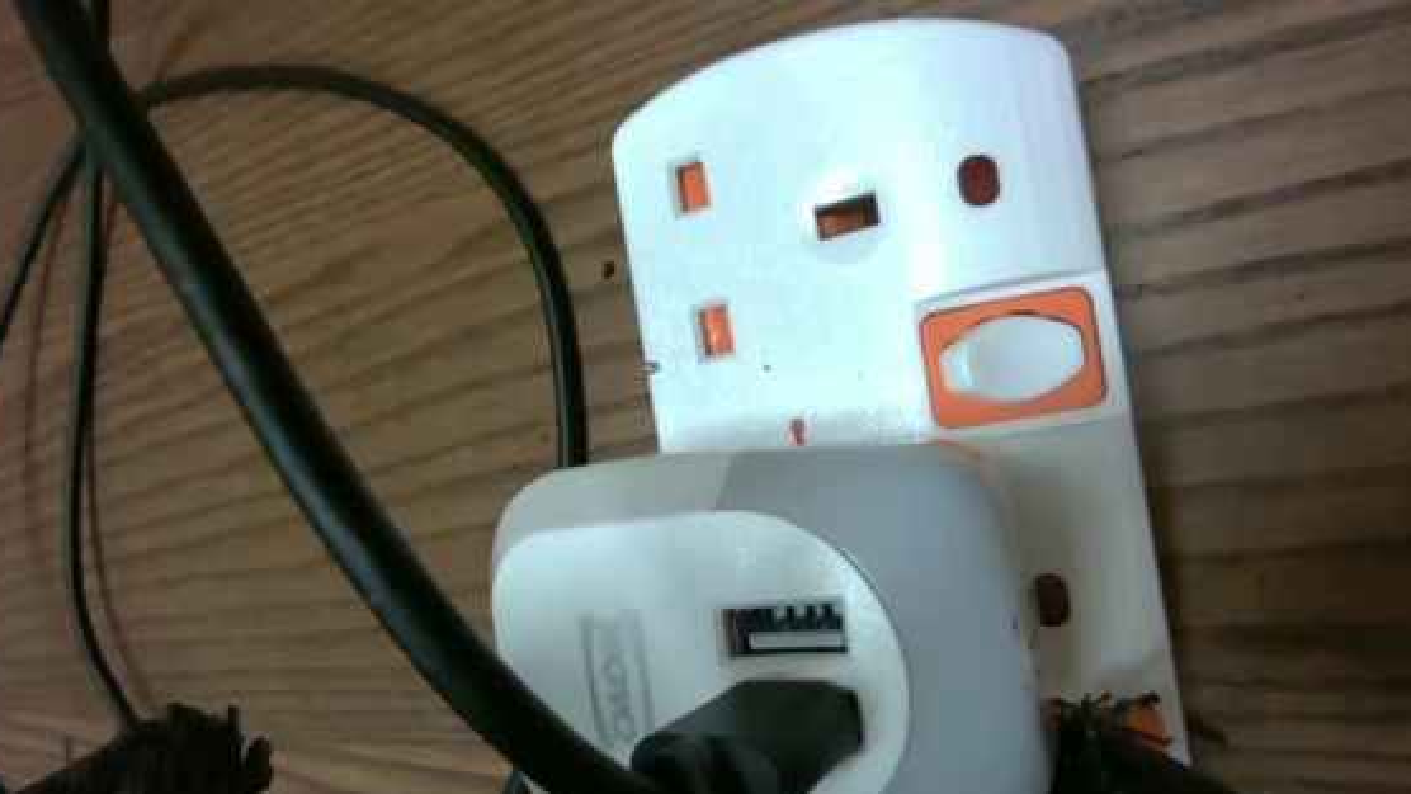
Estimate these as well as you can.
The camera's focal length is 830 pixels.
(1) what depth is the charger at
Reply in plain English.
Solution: Approximately 5.7 centimetres.
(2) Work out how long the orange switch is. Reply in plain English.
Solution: 2.2 centimetres end to end.
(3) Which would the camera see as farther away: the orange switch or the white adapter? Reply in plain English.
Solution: The orange switch is more distant.
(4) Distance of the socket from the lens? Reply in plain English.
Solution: It's about 11.0 centimetres away.
